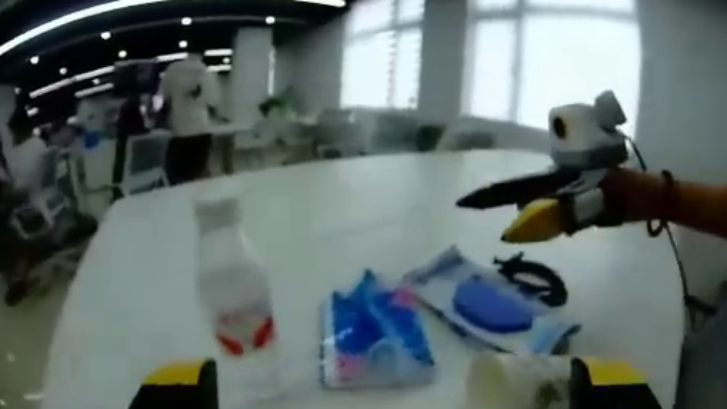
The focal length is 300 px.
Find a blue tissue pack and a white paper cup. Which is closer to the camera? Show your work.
Blue tissue pack: pixel (382, 326), depth ≈ 26.1 cm
White paper cup: pixel (514, 391), depth ≈ 17.3 cm
Comparison: 17.3 < 26.1
Closer to the camera: white paper cup
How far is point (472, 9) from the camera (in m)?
2.33
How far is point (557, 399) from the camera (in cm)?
18.0
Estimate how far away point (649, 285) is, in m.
0.40
